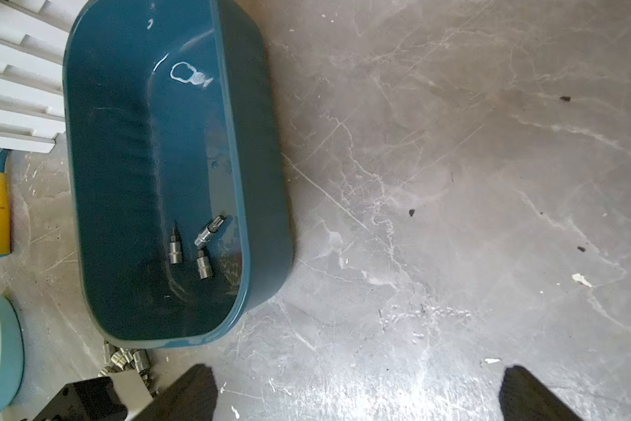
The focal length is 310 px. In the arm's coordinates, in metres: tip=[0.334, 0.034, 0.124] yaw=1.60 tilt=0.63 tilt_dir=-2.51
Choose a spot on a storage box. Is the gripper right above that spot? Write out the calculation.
Storage box: pixel (109, 168)
Where the gripper would land: (420, 295)
Gap right in the picture ≈ -0.257 m
Gap up in the picture ≈ 0.086 m
Picture right, in the arm's axes = (cos(yaw), sin(yaw)) = (cos(1.60), sin(1.60)) = (-0.029, 1.000)
Picture up, in the arm's axes = (-sin(yaw), cos(yaw)) = (-1.000, -0.029)
Move = gap right * picture right + gap up * picture up = -0.257 * (-0.029, 1.000) + 0.086 * (-1.000, -0.029) = (-0.079, -0.259) m
Goal = tip + move = (0.334, 0.034) + (-0.079, -0.259) = (0.255, -0.225) m
Length of the move = sqrt((-0.079)^2 + (-0.259)^2) = 0.271 m
Lined up (within 0.02 m)? 0.271 >= 0.02, so no
